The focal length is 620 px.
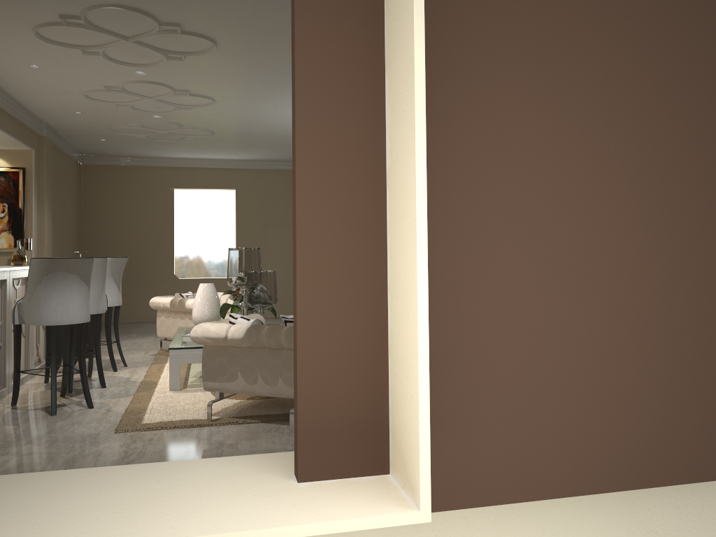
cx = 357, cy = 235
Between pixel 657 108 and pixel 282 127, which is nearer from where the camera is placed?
pixel 657 108

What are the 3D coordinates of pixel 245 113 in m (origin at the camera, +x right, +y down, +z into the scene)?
(-1.14, -1.23, 6.26)

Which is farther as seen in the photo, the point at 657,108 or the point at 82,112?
the point at 82,112

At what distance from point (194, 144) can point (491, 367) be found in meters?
7.49

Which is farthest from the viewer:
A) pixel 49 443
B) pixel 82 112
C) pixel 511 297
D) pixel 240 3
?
pixel 82 112

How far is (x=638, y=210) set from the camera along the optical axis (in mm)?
1034

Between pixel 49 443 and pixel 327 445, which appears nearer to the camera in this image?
pixel 327 445

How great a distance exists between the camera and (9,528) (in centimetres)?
75

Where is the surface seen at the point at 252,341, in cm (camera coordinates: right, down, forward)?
(-58, 58, 340)

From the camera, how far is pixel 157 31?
3934 mm

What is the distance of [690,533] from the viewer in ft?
3.89

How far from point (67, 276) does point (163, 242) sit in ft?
17.8

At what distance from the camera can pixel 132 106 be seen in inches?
233

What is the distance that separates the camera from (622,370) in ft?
3.34

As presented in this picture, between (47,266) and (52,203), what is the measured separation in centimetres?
399

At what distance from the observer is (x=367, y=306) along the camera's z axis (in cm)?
92

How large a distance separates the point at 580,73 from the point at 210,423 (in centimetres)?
298

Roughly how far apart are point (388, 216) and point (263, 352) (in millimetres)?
2655

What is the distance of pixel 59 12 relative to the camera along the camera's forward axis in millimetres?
3642

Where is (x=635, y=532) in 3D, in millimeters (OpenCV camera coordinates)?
(519, 556, 1159)

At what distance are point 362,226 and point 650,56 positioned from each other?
0.58 meters

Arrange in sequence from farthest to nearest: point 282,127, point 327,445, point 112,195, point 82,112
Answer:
point 112,195 > point 282,127 > point 82,112 > point 327,445

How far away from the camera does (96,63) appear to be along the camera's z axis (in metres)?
4.60
